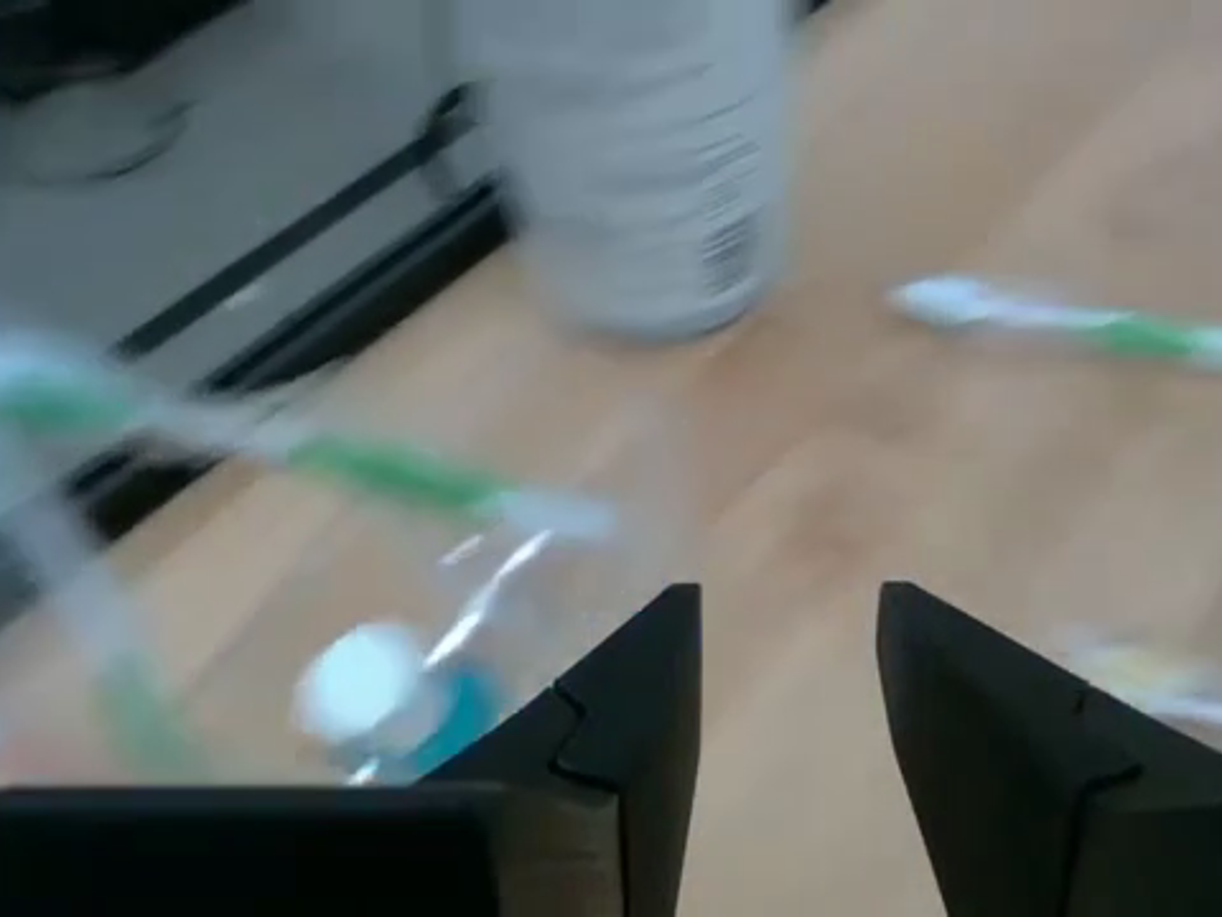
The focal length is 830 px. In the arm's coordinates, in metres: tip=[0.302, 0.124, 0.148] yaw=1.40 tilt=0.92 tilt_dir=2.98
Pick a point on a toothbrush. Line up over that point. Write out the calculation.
Toothbrush: at (943, 301)
Going straight down, the gripper lands at: (754, 817)
Offset right in the image ≈ 0.076 m
Offset up in the image ≈ 0.182 m
Image right, in the arm's axes = (cos(yaw), sin(yaw)) = (cos(1.40), sin(1.40)) = (0.170, 0.985)
Image up, in the arm's axes = (-sin(yaw), cos(yaw)) = (-0.985, 0.170)
Move = offset right × image right + offset up × image up = 0.076 × (0.170, 0.985) + 0.182 × (-0.985, 0.170) = (-0.166, 0.106) m
New position = tip + move = (0.302, 0.124) + (-0.166, 0.106) = (0.136, 0.230) m
Length of the move = √((-0.166)² + 0.106²) = 0.197 m
Lined up already (within 0.02 m)? 0.197 ≥ 0.02, so no
